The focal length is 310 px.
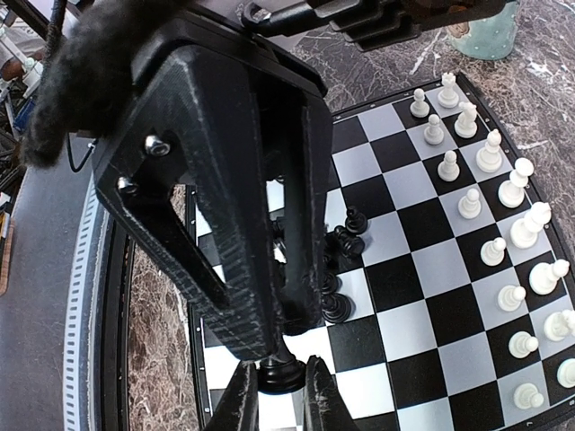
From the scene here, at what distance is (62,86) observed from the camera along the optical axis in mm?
68

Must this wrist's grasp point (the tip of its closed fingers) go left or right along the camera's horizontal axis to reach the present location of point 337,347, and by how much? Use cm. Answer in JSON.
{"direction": "right", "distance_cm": 3.6}

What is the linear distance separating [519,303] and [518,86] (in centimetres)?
20.4

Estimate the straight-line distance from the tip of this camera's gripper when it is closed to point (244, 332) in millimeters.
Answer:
27

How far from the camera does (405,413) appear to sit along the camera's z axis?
0.146 meters

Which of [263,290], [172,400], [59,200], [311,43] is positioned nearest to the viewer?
[263,290]

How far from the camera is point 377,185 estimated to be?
213 mm

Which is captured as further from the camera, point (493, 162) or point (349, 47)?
point (349, 47)

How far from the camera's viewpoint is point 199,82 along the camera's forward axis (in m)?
0.062

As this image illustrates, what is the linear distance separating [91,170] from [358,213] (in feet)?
1.367

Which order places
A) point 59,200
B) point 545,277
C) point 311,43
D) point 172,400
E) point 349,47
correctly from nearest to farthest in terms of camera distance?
point 545,277
point 172,400
point 349,47
point 311,43
point 59,200

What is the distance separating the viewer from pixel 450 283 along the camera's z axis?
167mm

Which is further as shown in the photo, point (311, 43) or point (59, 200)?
point (59, 200)

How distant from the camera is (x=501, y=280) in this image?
0.153 metres

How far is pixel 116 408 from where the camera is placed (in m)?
0.237

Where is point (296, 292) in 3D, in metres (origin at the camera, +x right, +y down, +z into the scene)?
(0.005, 0.022, 0.087)

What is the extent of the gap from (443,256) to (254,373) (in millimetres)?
147

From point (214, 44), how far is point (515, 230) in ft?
0.637

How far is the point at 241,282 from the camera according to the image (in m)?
0.074

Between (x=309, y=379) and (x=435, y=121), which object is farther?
(x=435, y=121)

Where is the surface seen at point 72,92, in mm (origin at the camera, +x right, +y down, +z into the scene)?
(-60, -36, 70)

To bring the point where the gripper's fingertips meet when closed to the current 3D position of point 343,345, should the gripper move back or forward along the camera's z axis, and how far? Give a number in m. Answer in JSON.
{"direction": "forward", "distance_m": 0.085}

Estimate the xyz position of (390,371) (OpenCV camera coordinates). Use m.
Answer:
(0.067, 0.093, 0.161)

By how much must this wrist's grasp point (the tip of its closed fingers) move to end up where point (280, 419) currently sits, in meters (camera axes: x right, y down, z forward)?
(0.001, 0.080, 0.077)

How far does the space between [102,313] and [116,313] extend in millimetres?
24

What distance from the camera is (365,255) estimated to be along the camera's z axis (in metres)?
0.197

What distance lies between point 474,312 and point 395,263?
6.1cm
